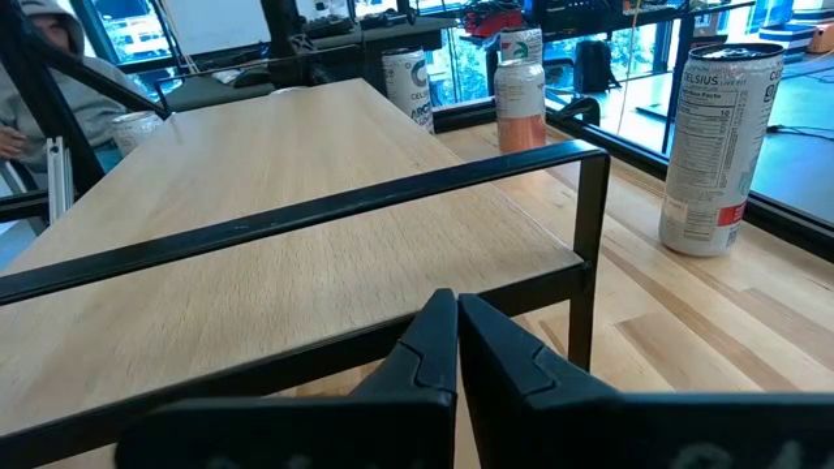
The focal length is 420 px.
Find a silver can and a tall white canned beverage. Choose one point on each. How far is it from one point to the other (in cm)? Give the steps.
Silver can: pixel (134, 125), depth ≈ 56.1 cm
Tall white canned beverage: pixel (519, 73), depth ≈ 53.4 cm
Gap in the image plane ≈ 51.3 cm
Depth gap = 56.1 - 53.4 = 2.7 cm
Distance = √(gap in the image plane² + depth gap²) = √(51.3² + 2.7²) = 51.4 cm
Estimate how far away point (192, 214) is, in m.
0.194
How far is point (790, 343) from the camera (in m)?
0.261
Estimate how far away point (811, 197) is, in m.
1.976
